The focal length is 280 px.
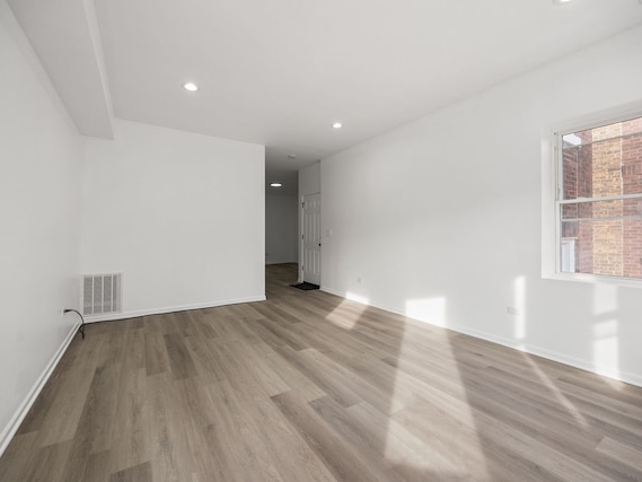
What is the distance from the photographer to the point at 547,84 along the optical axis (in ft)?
8.77

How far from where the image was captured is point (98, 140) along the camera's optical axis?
3.88 metres

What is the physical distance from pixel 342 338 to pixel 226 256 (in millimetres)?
2574

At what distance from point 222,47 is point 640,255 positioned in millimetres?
3937

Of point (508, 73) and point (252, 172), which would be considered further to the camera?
point (252, 172)

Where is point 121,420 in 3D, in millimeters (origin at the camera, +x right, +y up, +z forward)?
(-1297, -1166, 1839)

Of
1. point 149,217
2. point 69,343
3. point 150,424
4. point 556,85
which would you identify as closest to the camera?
point 150,424

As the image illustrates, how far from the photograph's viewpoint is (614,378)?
2315mm

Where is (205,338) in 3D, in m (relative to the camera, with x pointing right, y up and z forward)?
(-1.34, -1.13, 3.29)

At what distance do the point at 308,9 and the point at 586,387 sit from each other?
3551mm

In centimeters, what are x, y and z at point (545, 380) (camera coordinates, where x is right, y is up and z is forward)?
(184, -114, 229)

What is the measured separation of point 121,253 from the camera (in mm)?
4014

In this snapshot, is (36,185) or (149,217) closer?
(36,185)

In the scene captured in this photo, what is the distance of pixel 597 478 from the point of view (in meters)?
1.39

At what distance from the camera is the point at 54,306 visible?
2.71 metres

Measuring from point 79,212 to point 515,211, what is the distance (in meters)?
5.19

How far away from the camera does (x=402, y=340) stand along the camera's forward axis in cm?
321

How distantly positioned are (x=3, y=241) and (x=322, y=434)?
224 centimetres

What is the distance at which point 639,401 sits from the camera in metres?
2.02

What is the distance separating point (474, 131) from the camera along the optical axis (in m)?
3.26

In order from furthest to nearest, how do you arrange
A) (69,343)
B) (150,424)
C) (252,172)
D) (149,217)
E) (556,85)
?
(252,172)
(149,217)
(69,343)
(556,85)
(150,424)

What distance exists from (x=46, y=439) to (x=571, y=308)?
13.2 ft

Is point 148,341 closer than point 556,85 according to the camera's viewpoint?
No
